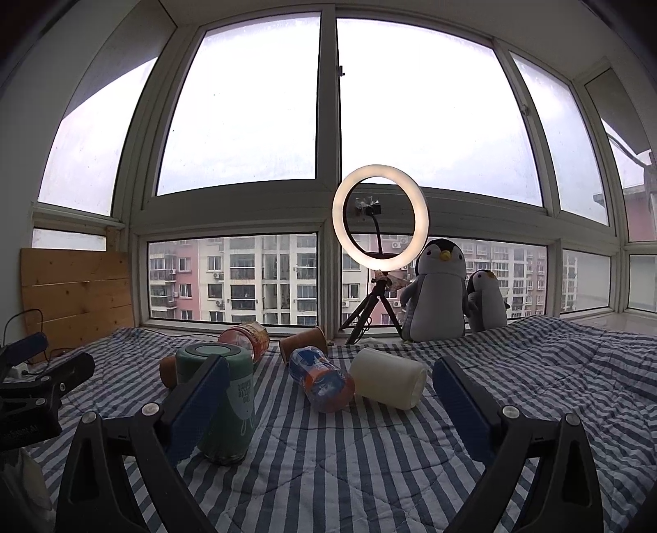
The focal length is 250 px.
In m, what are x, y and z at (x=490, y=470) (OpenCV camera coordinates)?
(0.042, 0.048, 0.042)

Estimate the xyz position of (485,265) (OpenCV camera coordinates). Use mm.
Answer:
(534, -66, 753)

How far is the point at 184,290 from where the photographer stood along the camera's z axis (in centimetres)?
78.0

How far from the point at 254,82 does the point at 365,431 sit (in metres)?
1.057

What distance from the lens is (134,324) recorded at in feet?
2.285

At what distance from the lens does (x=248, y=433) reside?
0.676 ft

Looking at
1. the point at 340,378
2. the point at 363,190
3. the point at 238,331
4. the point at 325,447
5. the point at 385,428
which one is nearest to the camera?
the point at 325,447

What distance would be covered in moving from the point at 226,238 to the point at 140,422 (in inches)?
30.69

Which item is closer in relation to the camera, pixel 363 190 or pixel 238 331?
pixel 238 331

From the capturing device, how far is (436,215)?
684mm

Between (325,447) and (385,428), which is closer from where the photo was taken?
(325,447)

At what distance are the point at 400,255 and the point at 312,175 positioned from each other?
0.367m

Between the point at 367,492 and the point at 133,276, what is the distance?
3.060 feet

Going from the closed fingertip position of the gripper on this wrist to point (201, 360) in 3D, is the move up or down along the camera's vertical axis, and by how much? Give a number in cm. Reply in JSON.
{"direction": "down", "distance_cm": 2.6}

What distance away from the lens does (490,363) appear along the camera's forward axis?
435 mm

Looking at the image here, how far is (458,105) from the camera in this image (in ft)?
2.327

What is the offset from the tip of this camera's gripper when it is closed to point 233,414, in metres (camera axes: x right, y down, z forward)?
(-0.087, 0.079, 0.064)

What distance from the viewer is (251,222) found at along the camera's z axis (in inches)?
27.53

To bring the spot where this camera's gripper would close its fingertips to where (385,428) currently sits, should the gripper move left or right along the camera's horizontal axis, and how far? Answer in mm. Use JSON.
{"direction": "right", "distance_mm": 67}

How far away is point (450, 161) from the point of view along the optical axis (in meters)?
0.731

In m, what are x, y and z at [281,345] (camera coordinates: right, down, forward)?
(-0.096, 0.122, 0.489)

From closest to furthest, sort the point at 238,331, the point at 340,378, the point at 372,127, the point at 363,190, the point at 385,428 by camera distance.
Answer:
the point at 385,428
the point at 340,378
the point at 238,331
the point at 363,190
the point at 372,127

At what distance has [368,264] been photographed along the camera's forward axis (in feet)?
2.056

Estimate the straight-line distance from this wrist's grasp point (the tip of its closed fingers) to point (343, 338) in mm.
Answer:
609

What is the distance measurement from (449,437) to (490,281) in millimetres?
579

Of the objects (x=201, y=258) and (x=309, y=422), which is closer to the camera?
(x=309, y=422)

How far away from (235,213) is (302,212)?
201 millimetres
